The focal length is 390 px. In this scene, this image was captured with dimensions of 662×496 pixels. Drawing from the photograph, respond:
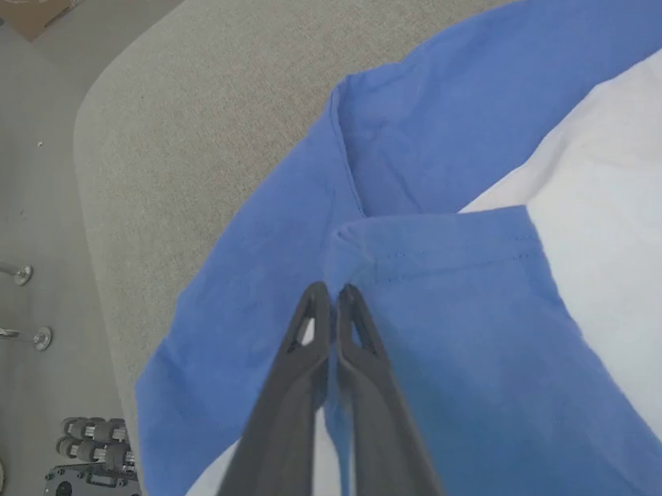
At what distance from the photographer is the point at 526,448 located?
12.5 cm

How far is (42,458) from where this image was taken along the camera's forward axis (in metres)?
0.731

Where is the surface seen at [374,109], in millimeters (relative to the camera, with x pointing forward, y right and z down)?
(208, 23, -72)

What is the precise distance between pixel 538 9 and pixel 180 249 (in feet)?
0.762

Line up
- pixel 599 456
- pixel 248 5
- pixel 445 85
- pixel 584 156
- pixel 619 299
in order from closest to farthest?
pixel 599 456 < pixel 619 299 < pixel 584 156 < pixel 445 85 < pixel 248 5

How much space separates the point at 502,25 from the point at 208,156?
0.589 ft

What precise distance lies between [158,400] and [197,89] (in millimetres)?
205

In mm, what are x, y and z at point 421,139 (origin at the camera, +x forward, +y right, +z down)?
(196, 45, -53)

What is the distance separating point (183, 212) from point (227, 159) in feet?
0.136

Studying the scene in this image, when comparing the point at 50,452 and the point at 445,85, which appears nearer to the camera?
the point at 445,85

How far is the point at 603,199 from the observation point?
0.508 ft

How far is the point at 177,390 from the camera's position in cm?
17.8

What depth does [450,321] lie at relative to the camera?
13.3cm

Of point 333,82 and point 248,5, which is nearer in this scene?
point 333,82

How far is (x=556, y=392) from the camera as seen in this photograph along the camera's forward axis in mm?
129

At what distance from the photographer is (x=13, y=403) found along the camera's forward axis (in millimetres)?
801

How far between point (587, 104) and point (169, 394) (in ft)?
0.744

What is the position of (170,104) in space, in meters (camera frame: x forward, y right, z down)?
(0.276, -0.113, -0.102)

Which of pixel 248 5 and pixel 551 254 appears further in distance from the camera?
pixel 248 5

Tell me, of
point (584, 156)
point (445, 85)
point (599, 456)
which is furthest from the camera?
point (445, 85)

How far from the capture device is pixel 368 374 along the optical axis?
0.075m

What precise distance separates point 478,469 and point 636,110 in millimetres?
157

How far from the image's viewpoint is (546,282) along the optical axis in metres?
0.143
